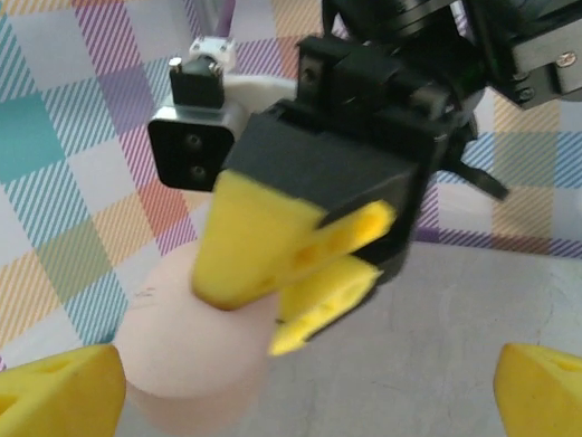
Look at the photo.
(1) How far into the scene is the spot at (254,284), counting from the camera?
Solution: Approximately 12.1 centimetres.
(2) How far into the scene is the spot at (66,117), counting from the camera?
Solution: Approximately 58.2 centimetres.
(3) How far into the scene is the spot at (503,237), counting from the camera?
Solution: Approximately 72.5 centimetres.
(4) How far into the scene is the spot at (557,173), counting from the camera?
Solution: Approximately 63.9 centimetres.
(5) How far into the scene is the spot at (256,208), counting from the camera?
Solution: Approximately 12.4 centimetres.
